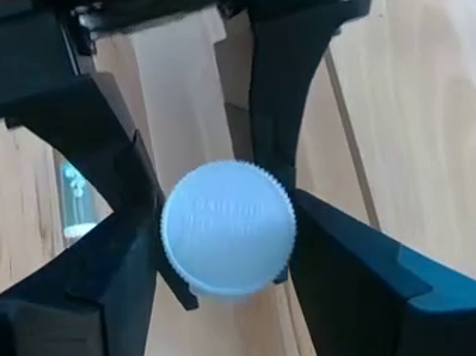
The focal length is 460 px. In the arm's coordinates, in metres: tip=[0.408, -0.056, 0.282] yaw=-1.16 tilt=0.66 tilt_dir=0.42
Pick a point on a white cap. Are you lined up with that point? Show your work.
White cap: at (226, 224)
Spot straight below the gripper: (228, 206)
Offset right in the image ~ -0.002 m
Offset up in the image ~ -0.007 m
Image right, in the arm's axes = (cos(yaw), sin(yaw)) = (cos(-1.16), sin(-1.16)) = (0.399, -0.917)
Image up, in the arm's axes = (-sin(yaw), cos(yaw)) = (0.917, 0.399)
Move = offset right * image right + offset up * image up = -0.002 * (0.399, -0.917) + (-0.007) * (0.917, 0.399) = (-0.007, -0.001) m
New position = tip + move = (0.408, -0.056) + (-0.007, -0.001) = (0.401, -0.057) m
Distance to move = sqrt((-0.007)**2 + (-0.001)**2) = 0.007 m
Lined up (within 0.02 m)? 0.007 < 0.02, so yes
